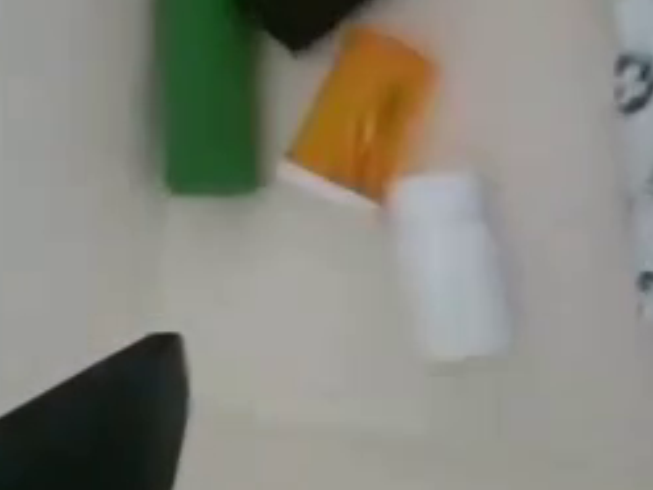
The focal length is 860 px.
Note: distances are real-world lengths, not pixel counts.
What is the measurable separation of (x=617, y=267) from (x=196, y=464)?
20.1cm

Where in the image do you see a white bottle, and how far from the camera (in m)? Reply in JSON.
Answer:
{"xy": [441, 262], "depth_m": 0.347}

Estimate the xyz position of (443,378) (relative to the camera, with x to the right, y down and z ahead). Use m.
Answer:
(0.049, 0.054, 0.351)

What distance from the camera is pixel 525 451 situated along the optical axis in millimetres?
340

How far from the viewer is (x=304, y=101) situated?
364 mm

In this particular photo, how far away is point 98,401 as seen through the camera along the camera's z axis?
0.086m

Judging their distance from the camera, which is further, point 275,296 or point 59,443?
point 275,296

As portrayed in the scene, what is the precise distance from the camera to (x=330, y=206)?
0.364 metres

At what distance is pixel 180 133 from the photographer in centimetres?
36.3

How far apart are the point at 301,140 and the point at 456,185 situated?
67 millimetres

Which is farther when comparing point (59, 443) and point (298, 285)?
point (298, 285)

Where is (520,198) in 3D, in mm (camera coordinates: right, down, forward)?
(78, -19, 337)

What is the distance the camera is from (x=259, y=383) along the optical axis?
0.376m

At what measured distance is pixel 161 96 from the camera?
1.238ft

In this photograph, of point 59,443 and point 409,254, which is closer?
point 59,443

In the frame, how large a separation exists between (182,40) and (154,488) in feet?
0.945

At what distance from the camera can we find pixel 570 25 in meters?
0.327

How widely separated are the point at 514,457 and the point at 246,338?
4.88 inches
